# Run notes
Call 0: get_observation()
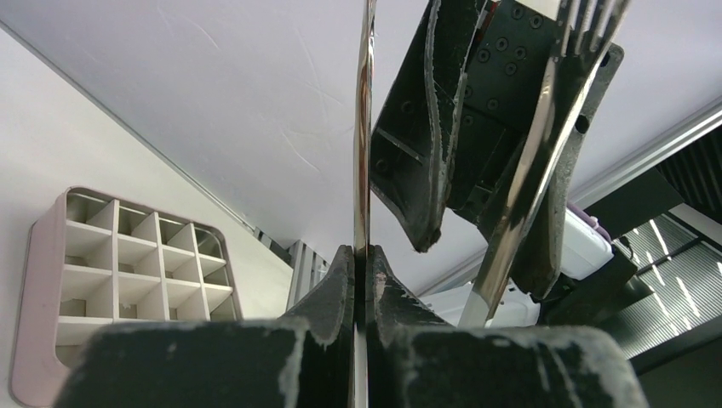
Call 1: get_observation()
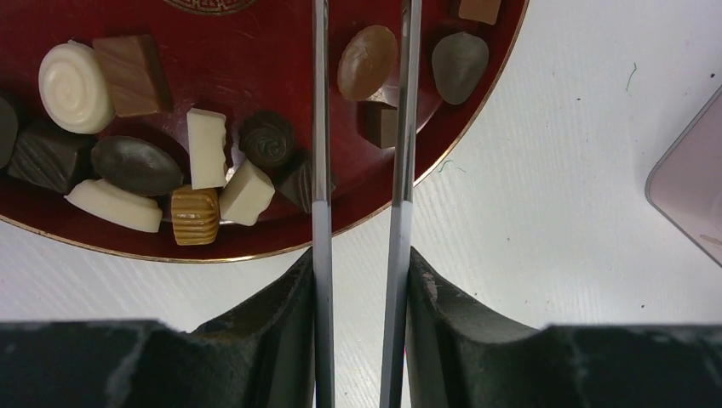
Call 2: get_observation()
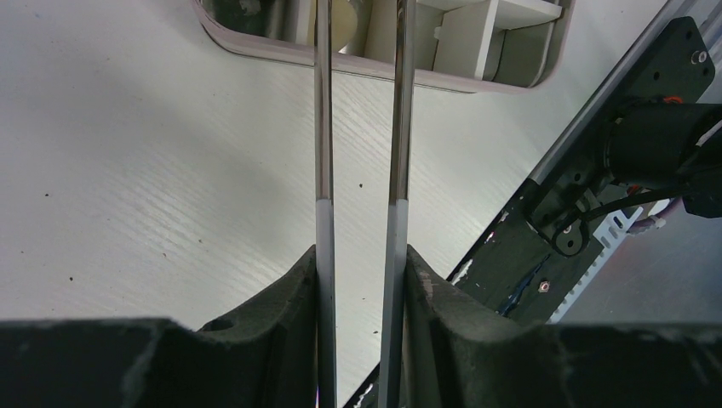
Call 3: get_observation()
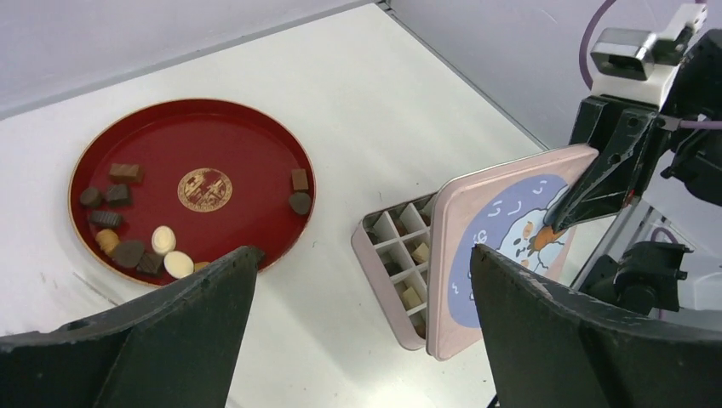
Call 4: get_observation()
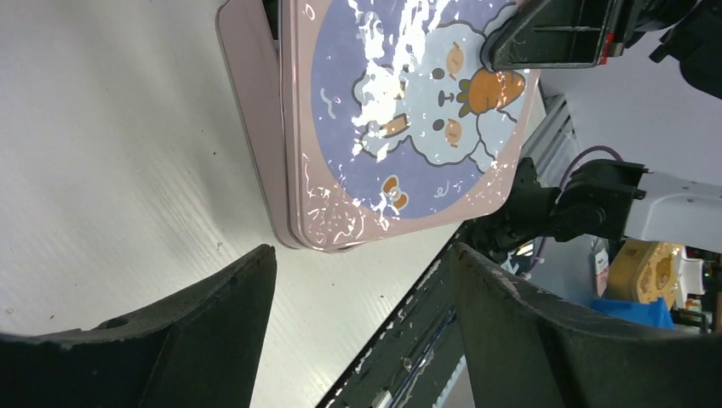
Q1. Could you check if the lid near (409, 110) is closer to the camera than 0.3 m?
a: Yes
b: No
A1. a

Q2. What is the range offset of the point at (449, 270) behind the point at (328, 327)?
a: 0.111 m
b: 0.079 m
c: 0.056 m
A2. a

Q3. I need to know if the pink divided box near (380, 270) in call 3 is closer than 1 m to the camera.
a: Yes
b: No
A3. a

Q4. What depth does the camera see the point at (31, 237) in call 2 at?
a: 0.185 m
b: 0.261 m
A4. a

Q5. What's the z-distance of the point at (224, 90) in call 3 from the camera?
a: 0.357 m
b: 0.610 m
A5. b

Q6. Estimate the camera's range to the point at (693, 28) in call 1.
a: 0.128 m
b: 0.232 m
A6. b

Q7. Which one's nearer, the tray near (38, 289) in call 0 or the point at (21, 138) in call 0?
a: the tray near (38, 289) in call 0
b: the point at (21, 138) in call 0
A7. a

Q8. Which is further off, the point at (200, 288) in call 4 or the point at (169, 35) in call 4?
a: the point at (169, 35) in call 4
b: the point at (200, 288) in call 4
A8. a

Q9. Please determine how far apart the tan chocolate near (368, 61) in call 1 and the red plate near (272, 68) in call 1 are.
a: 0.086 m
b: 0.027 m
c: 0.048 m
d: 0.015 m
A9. c

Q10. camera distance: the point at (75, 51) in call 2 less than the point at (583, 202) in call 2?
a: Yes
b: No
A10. a

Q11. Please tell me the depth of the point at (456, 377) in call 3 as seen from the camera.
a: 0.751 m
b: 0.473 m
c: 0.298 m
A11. b

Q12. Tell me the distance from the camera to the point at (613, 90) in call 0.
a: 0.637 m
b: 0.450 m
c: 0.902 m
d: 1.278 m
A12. a

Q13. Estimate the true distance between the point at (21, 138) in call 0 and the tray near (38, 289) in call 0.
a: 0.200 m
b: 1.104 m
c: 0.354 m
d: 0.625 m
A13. a

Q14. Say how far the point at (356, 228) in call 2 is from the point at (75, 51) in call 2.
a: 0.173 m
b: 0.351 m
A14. a

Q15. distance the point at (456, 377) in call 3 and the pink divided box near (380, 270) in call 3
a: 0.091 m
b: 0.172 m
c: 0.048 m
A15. b

